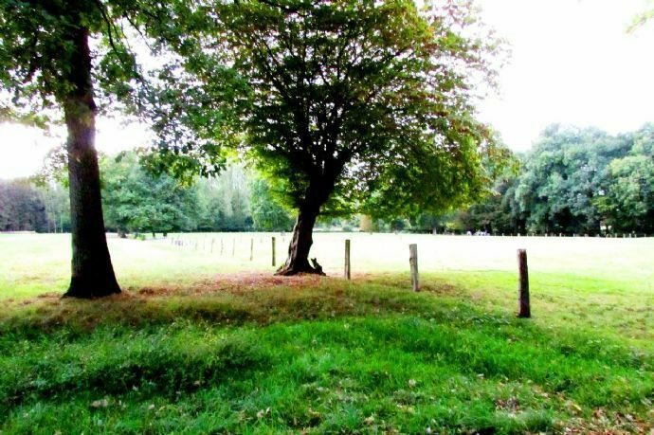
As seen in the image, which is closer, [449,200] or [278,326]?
[278,326]

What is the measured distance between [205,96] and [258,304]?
485 centimetres

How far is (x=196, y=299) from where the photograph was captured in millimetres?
9477

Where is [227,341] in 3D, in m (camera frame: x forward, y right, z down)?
(6.16, -1.57, 1.96)

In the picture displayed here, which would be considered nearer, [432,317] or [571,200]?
[432,317]

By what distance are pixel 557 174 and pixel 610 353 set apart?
7476 centimetres

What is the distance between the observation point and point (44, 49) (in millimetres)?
6852

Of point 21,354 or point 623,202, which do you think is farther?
point 623,202

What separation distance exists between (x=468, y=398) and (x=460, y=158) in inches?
385

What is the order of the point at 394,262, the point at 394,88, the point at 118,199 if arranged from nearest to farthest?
the point at 394,88 < the point at 394,262 < the point at 118,199

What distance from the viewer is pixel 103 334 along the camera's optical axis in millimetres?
6875

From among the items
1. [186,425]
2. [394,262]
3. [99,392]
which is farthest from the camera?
[394,262]

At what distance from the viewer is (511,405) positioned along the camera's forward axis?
4.77 metres

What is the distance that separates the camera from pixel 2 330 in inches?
271

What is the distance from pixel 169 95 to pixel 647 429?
28.4 feet

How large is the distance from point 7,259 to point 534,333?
86.4ft

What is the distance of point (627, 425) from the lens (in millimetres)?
4434

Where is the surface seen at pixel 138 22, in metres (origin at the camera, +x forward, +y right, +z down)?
(8.34, -4.02, -4.17)

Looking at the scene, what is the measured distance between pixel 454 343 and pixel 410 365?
4.25 feet

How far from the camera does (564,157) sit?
70.8m

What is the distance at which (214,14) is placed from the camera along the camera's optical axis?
1098 centimetres

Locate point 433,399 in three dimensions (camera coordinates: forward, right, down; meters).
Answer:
(4.83, 1.32, 2.26)

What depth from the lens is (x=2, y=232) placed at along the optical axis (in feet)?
254
